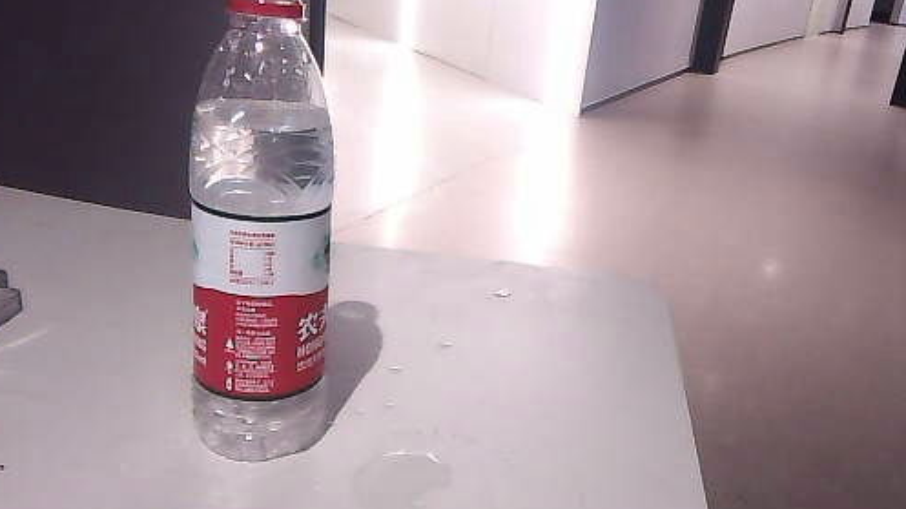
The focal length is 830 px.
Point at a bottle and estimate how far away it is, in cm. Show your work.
Location: (261, 132)
Edge pixels: (192, 214), (329, 214)
Apparent span = 329 - 192 = 137 px
True span ≈ 5.9 cm
Depth = focal length · true span / apparent span = 830 · 5.9 / 137 = 35.7 cm
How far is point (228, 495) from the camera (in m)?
0.38
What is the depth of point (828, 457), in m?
1.92
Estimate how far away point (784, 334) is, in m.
2.53
